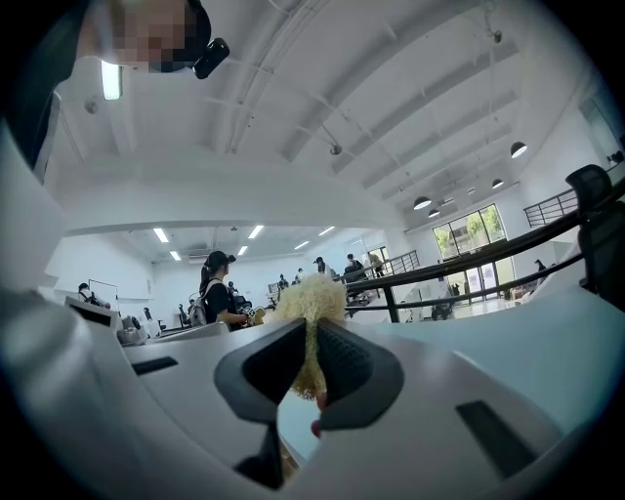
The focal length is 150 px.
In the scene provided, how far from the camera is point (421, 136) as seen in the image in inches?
114.18

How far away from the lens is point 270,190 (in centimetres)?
250.2

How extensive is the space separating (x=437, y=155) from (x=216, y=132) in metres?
5.992

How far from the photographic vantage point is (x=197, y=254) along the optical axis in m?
5.171

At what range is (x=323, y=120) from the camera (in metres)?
2.080

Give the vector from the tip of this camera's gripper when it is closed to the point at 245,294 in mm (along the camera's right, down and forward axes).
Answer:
(-2894, 2133, 5618)

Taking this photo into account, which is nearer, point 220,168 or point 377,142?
point 220,168

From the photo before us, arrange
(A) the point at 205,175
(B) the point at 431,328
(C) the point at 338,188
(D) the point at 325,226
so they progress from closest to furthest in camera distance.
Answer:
(B) the point at 431,328
(A) the point at 205,175
(D) the point at 325,226
(C) the point at 338,188

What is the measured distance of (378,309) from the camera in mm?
1106

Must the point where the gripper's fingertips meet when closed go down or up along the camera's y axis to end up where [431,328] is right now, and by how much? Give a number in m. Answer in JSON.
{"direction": "down", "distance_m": 0.375}

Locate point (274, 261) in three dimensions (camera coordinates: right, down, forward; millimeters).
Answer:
(-1823, 842, 6744)

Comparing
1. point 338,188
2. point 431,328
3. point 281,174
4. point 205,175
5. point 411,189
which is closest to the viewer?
point 431,328

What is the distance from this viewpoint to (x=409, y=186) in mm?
4930

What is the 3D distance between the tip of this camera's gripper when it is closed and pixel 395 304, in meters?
1.155

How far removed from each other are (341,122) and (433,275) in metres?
3.124

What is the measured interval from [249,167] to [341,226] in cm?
256.2

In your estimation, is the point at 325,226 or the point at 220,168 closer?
the point at 220,168

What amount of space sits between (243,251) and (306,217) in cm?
410.1

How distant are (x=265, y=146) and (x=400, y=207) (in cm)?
681.0

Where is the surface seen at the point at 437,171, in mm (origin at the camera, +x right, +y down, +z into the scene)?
(4540, -2650, 4069)

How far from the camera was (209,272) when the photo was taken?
1.060 metres

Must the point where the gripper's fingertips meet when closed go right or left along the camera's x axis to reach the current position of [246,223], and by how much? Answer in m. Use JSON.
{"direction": "left", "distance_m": 1.040}

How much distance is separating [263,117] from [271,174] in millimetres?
1036

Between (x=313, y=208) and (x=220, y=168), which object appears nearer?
(x=220, y=168)

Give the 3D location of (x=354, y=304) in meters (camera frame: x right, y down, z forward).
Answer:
(1.008, 1.508, 3.389)

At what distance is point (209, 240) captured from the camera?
5056 mm

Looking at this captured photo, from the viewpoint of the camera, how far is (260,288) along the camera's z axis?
6085 mm
